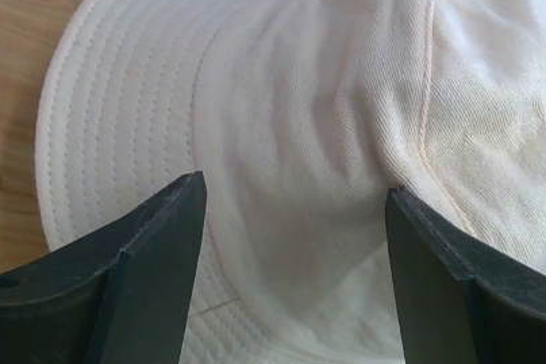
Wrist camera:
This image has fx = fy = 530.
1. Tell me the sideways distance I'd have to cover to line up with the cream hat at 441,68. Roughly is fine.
41 millimetres right
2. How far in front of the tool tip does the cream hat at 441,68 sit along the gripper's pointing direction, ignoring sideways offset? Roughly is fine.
29 millimetres
